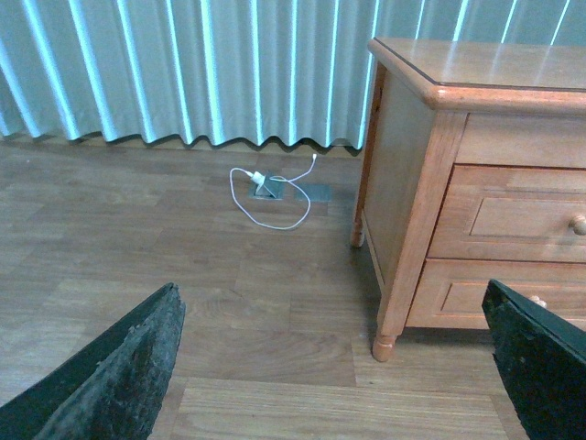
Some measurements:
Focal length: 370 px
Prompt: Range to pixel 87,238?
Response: The depth is 38.9in.

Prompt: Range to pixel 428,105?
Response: The depth is 15.6in.

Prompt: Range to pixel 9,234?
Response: The depth is 39.2in.

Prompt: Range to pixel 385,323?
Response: The depth is 24.5in.

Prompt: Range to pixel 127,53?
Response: The depth is 50.6in.

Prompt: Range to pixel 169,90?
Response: The depth is 54.5in.

